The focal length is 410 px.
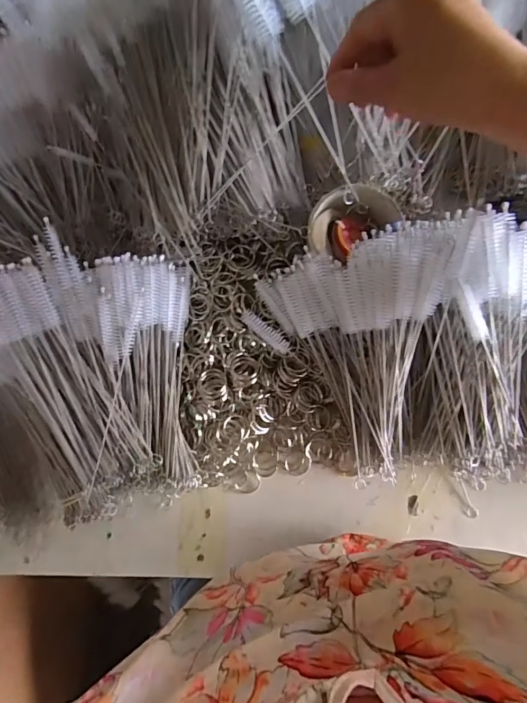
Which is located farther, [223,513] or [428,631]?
[223,513]

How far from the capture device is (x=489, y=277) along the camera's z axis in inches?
11.16

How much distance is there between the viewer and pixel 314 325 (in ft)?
1.125

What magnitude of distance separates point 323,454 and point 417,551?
0.458 feet

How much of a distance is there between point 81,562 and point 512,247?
0.462m

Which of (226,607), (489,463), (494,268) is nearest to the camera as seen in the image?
(226,607)

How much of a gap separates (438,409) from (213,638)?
0.246 meters

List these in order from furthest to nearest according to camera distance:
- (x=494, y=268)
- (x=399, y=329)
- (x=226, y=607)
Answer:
(x=399, y=329) → (x=494, y=268) → (x=226, y=607)

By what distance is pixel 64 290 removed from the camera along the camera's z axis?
338 mm

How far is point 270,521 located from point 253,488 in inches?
1.42

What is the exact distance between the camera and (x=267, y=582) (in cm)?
26.2

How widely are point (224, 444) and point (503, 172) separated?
35.7 cm

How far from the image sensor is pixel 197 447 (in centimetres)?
38.9

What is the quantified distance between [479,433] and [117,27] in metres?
0.443

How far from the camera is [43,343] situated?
34.2cm

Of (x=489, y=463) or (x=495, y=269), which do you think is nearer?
(x=495, y=269)

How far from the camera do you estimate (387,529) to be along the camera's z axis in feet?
1.268

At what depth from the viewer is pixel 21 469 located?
0.401 metres

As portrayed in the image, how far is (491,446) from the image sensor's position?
35.2 centimetres

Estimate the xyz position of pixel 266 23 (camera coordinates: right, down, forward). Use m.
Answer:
(0.003, -0.240, 0.297)

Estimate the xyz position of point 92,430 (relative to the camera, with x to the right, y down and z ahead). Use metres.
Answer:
(-0.153, 0.070, 0.362)

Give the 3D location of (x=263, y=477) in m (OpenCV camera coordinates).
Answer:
(0.000, 0.123, 0.396)

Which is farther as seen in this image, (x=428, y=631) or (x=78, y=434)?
(x=78, y=434)
